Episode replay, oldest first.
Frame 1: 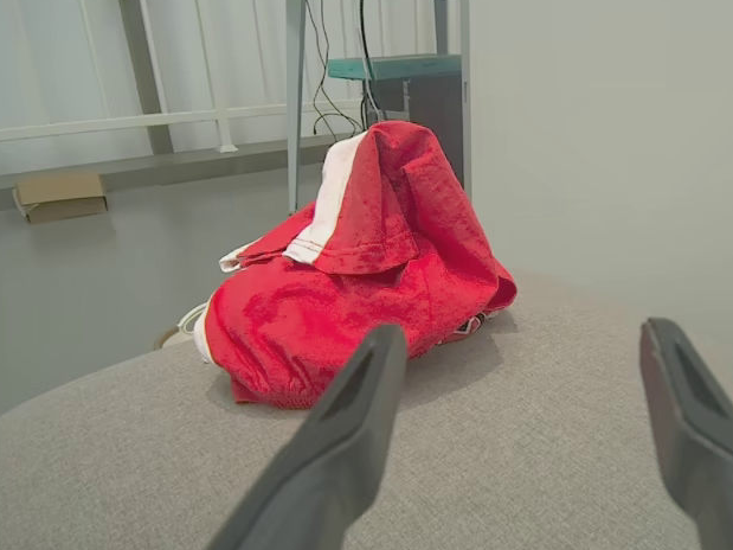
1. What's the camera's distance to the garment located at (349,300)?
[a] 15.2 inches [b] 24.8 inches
[a]
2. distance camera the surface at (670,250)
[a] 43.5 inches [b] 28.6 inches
[b]
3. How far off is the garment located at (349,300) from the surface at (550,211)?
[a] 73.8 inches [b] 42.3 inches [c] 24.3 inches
[c]
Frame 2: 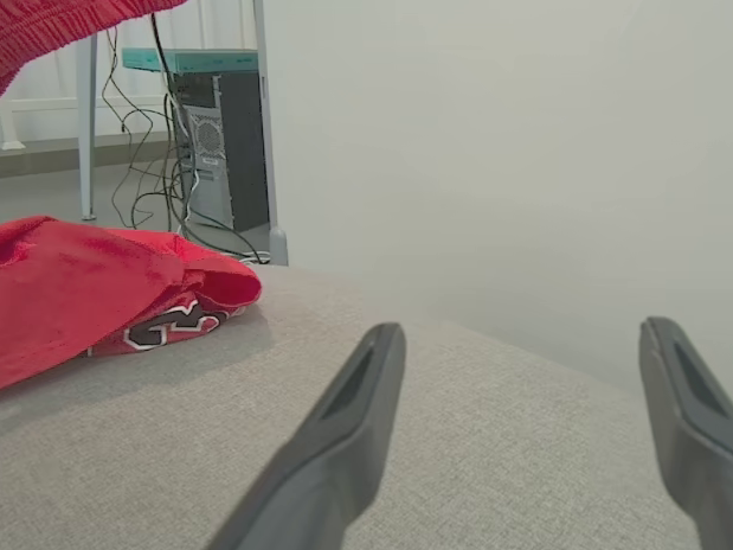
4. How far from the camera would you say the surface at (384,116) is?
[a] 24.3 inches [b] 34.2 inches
[b]
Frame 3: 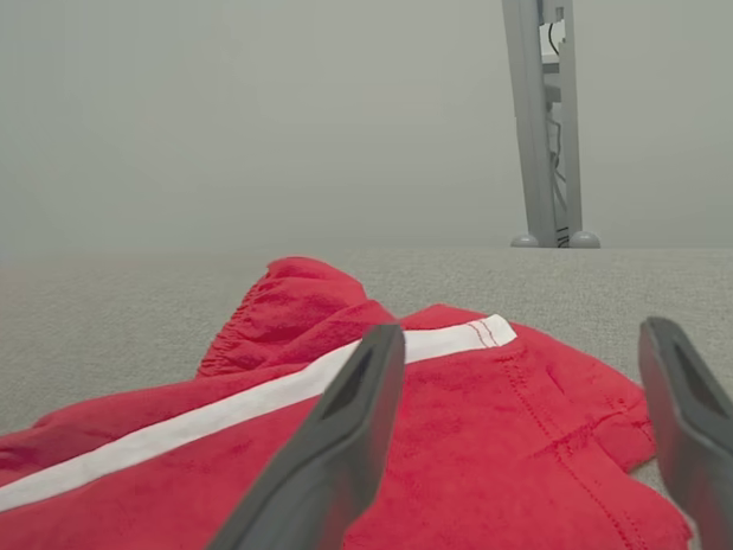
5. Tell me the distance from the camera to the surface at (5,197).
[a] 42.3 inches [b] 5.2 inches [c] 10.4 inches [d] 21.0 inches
[a]
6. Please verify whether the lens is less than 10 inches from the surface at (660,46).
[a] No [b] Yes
[a]
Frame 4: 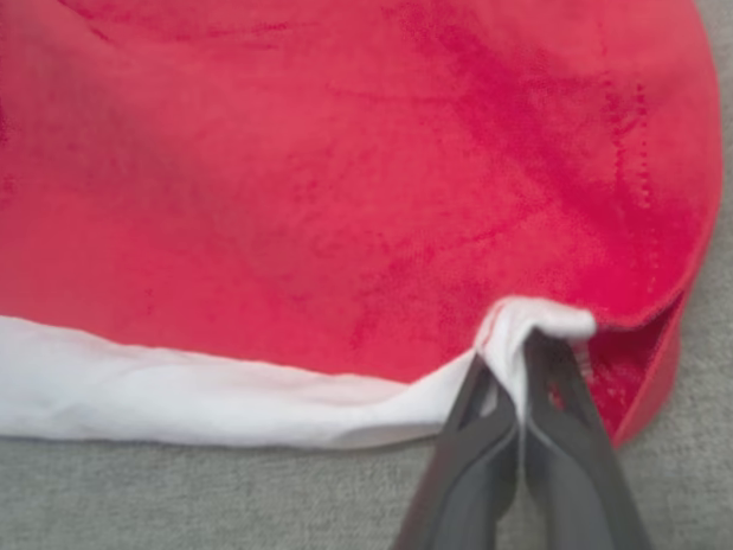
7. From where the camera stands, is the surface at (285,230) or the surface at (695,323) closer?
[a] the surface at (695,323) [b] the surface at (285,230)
[a]
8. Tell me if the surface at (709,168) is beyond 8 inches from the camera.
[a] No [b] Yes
[a]
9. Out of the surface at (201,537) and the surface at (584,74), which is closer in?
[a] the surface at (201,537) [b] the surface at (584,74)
[b]
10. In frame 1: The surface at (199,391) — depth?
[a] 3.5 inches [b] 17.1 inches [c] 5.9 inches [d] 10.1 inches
[b]
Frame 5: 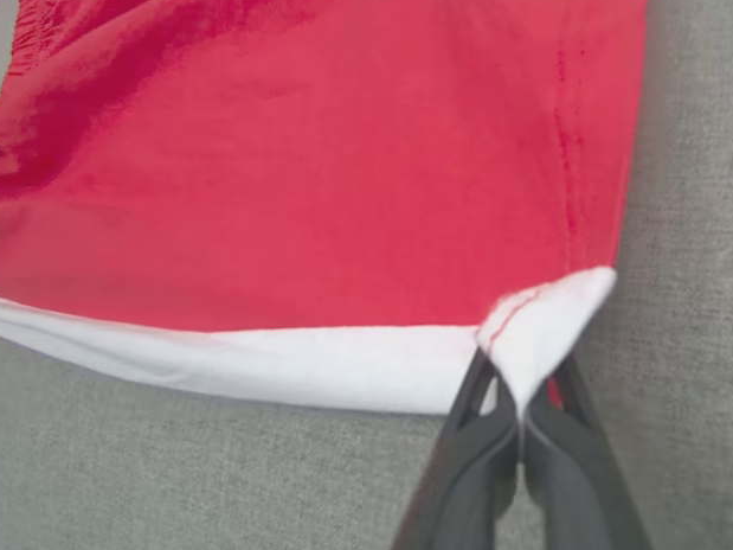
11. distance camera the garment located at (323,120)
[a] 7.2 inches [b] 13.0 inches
[a]
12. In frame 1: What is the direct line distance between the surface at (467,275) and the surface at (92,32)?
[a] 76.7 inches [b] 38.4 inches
[a]
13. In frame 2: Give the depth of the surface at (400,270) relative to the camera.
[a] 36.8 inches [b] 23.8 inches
[a]
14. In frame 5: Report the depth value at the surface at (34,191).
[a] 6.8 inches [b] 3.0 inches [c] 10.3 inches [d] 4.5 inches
[c]
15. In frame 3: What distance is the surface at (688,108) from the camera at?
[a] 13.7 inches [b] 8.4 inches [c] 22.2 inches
[c]
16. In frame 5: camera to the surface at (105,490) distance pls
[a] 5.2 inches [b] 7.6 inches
[b]
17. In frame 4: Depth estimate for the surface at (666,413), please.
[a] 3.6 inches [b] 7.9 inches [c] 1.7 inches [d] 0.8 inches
[a]
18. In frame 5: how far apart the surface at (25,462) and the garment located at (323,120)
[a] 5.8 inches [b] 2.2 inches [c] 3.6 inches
[a]
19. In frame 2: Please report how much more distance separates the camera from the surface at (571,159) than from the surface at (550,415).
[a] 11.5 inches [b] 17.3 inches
[a]
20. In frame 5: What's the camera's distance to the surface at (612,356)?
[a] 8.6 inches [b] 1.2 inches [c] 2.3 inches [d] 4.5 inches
[d]
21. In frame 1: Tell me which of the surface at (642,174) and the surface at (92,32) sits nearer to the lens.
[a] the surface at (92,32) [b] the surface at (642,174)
[b]
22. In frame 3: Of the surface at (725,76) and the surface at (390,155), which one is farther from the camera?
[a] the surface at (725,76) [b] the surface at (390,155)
[b]
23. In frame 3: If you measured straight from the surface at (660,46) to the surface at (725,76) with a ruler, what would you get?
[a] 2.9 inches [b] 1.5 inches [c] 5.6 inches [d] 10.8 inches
[a]
